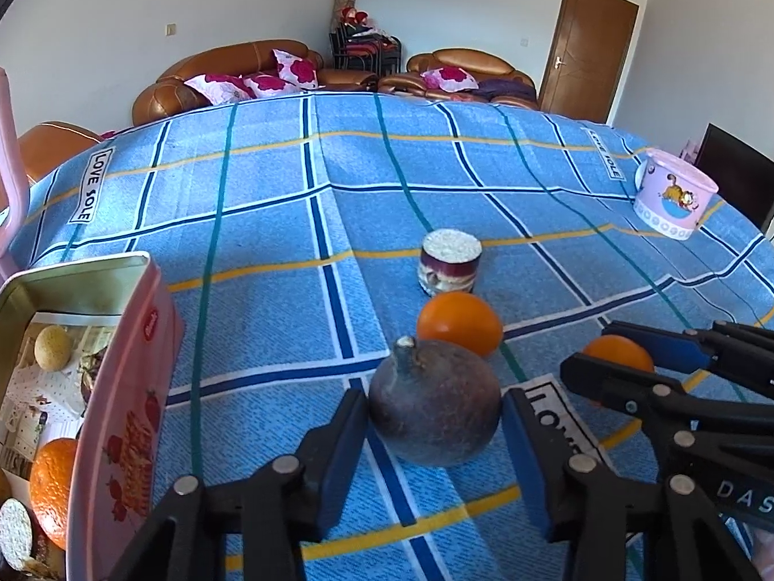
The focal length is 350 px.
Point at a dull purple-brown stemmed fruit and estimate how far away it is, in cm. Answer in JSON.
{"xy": [436, 393], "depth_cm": 10.6}
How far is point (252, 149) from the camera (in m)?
0.265
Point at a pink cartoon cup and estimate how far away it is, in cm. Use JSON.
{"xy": [673, 192], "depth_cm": 31.0}
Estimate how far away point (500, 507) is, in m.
0.119
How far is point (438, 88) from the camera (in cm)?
276.7
